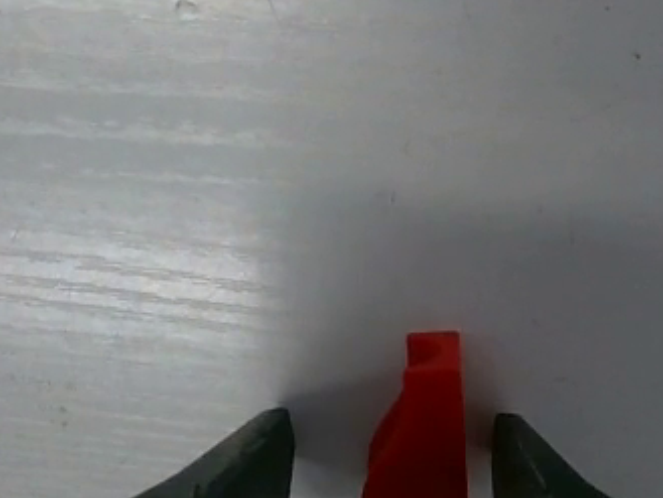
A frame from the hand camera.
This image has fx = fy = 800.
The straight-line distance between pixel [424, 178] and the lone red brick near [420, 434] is 4.3 cm.
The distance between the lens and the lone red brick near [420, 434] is 13.4 cm.
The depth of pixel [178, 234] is 13.9 cm.
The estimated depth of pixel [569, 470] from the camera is 10.7 cm.
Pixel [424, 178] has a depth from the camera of 13.1 cm.
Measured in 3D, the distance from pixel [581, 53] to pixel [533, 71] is 0.8 cm.
